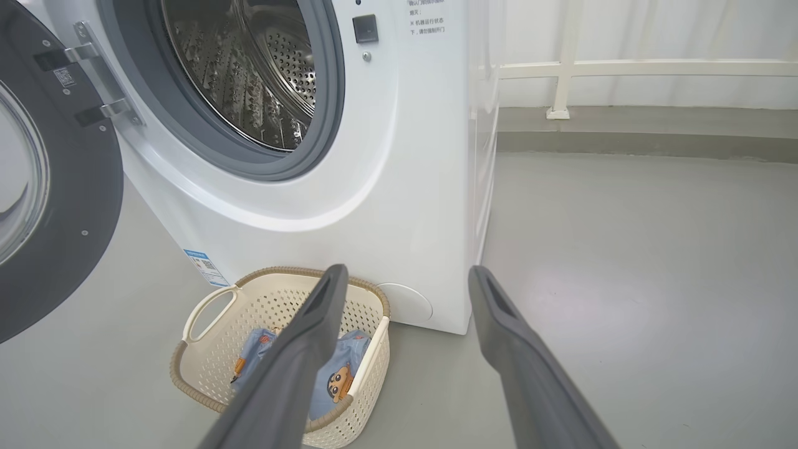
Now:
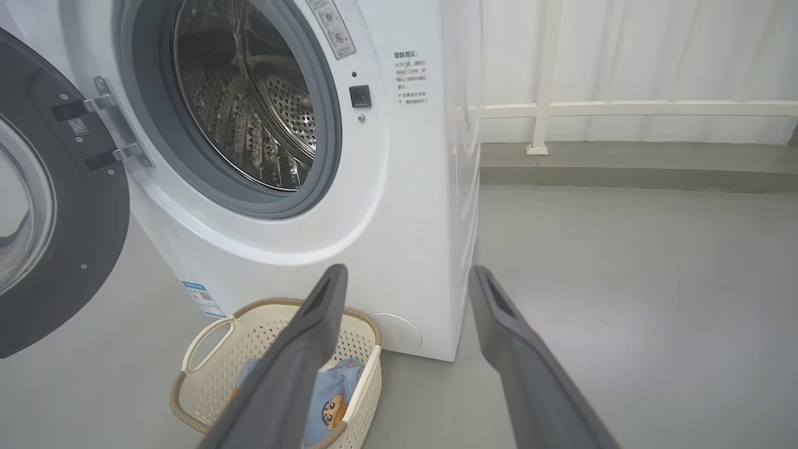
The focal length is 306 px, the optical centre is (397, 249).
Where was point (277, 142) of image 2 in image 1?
[279, 103]
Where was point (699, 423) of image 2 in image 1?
[727, 404]
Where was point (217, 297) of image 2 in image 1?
[220, 265]
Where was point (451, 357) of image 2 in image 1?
[463, 330]
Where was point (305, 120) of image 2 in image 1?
[309, 77]
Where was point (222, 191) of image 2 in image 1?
[218, 151]
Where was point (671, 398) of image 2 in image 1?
[697, 378]
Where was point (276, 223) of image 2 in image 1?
[275, 185]
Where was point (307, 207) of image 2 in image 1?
[307, 167]
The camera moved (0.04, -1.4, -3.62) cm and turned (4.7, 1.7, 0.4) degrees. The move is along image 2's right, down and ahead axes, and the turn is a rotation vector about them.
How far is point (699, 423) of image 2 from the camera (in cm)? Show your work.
Match in image 1: (727, 404)
Lens distortion: too large to triangulate
Estimated depth ≈ 43.3 cm
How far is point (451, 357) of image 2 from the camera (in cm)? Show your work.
Match in image 1: (463, 330)
Lens distortion: small
With the camera's turn undone = (463, 330) rotated by (-4.7, -1.7, -0.4) degrees = (456, 356)
Disparity in x = 456 - 451 = 5 px, too small to triangulate
Estimated depth ≈ 54.1 cm
